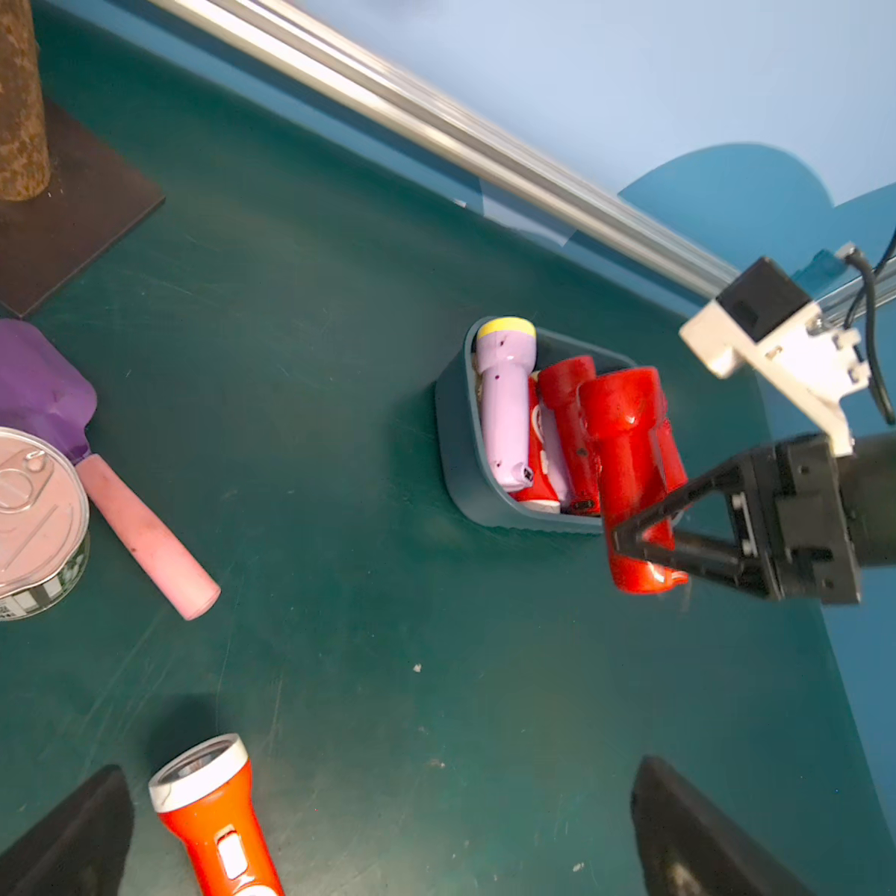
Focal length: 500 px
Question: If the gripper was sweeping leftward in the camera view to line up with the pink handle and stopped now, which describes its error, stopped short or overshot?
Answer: stopped short

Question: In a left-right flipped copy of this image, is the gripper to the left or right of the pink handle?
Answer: left

